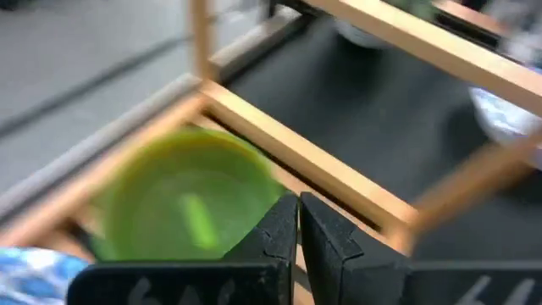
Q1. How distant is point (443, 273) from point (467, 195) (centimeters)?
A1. Around 18 centimeters.

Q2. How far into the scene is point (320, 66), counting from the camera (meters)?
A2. Around 0.39 meters.

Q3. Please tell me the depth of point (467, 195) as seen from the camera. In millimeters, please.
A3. Around 183 millimeters.

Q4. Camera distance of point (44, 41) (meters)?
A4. Around 1.55 meters.

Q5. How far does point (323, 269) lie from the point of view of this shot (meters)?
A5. Around 0.07 meters.

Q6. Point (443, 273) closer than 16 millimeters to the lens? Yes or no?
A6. No.

